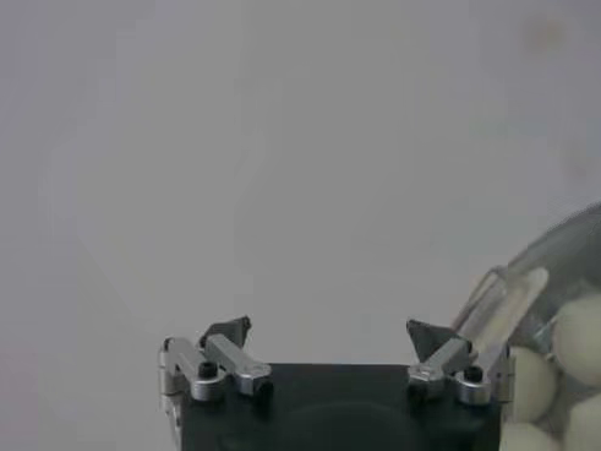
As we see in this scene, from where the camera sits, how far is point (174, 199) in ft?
2.177

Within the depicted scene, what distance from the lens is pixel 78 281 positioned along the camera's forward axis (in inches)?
25.91

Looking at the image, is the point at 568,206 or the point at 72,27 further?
the point at 72,27

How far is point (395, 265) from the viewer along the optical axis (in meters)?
0.644

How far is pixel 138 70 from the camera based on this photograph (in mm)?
676

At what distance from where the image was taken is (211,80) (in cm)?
67.3

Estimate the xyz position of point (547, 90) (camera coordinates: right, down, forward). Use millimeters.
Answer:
(408, -223, 646)

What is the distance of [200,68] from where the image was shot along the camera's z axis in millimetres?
675

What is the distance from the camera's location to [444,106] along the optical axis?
0.655 metres

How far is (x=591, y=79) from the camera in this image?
0.644 metres

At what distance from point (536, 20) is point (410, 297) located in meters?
0.508

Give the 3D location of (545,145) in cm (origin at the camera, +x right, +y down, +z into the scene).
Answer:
(40.0, -13.0, 63.9)

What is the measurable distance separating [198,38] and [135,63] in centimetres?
11.3

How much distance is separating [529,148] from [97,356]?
0.776 meters

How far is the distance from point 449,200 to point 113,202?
21.63 inches

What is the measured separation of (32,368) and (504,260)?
778mm

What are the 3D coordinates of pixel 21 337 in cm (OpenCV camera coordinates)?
(-45.3, 18.2, 66.2)

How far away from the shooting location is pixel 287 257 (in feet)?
2.145

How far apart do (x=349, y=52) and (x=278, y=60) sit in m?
0.119
